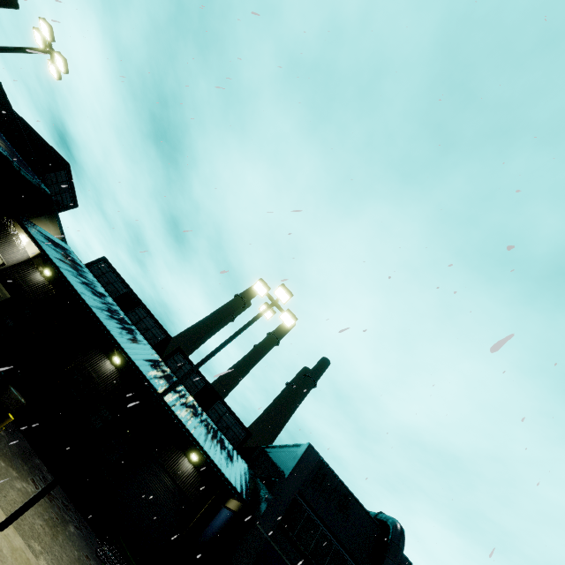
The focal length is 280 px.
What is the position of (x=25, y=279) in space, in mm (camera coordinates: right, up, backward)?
(-20169, 242, -22141)

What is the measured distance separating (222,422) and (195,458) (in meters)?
5.03

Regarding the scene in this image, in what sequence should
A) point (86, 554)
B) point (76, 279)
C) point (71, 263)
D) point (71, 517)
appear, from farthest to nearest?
point (71, 263), point (76, 279), point (71, 517), point (86, 554)

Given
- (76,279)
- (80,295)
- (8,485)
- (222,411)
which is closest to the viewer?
(8,485)

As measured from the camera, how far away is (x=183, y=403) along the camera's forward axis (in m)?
19.7

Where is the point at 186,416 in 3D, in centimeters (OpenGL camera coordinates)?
(-621, -867, -1831)

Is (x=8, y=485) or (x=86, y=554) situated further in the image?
(x=86, y=554)

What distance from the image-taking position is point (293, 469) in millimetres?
16766

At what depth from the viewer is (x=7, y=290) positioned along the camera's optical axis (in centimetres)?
2133

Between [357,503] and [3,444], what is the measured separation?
18388mm

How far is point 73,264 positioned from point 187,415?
47.4 feet

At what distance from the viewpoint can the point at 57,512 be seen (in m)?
10.8

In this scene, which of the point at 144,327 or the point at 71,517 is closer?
the point at 71,517

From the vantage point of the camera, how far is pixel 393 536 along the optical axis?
54.6 ft

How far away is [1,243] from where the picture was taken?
20.1 meters

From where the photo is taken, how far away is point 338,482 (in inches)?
696

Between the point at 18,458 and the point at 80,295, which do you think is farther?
the point at 80,295

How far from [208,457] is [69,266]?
1633 cm

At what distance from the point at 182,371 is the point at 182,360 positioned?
39.2 inches

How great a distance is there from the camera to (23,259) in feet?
73.9

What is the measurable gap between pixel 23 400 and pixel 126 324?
11532 millimetres

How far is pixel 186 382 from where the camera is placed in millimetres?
26406

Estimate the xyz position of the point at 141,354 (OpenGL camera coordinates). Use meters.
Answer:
(-9.85, -5.03, -19.77)
